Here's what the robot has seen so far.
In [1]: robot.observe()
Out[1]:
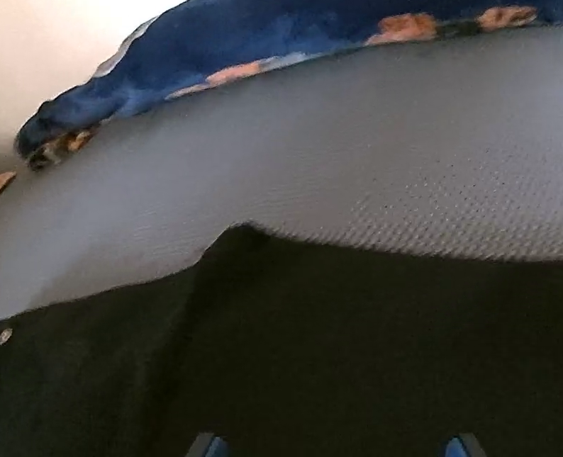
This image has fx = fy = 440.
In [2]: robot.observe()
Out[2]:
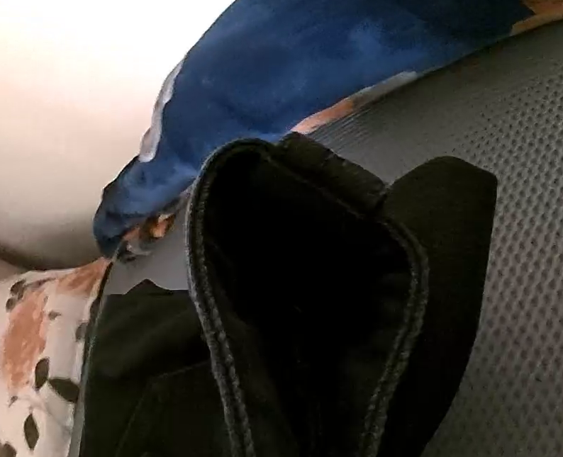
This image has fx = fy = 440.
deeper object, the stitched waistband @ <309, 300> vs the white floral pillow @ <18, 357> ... The white floral pillow
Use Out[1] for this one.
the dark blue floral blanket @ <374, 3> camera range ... 38.2 cm
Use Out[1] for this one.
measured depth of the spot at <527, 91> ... 29.2 cm
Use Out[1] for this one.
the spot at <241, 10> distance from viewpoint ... 42.1 cm
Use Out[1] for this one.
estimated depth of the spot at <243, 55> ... 44.8 cm
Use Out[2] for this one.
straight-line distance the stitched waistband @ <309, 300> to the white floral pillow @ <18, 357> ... 73.6 cm
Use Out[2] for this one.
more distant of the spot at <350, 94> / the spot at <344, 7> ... The spot at <350, 94>
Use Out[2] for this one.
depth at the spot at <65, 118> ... 52.8 cm
